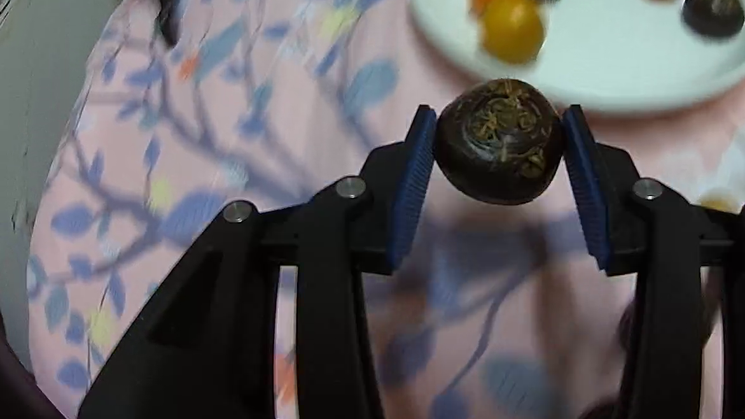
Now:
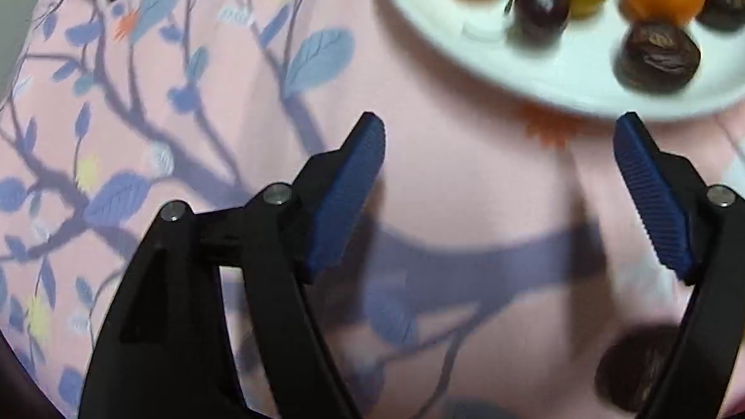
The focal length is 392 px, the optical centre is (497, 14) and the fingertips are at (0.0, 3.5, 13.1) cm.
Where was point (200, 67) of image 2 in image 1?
[264, 99]
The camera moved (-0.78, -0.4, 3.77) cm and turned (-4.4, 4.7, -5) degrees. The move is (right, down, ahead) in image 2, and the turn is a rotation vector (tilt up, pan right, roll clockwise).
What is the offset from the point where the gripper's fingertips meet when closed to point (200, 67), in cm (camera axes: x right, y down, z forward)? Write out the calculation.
Same point in image 1: (264, 99)
Lens distortion: significant, but it mostly cancels in the depth
Corrected for the turn = (264, 99) rotated by (4.4, -4.7, 5) degrees = (216, 49)
Parallax in y = 49 - 67 = -18 px
Pixels from centre = 49 - 14 = 35 px
Depth = (focal length * move down - pixels from centre * move ahead) / parallax = (392 * (-0.4) - 35 * 3.77) / (-18) = (-156.8 - 131.95) / (-18) = -288.75 / (-18) = 16.0 cm
Right of the camera ~ -15.6 cm
Down from the camera ~ 2.8 cm
Offset = (right, down, depth) - fingertips = (-15.6, 2.8, 16.0) - (0.0, 3.5, 13.1) = (-15.6, -0.7, 2.9) cm
Between the fingers? no
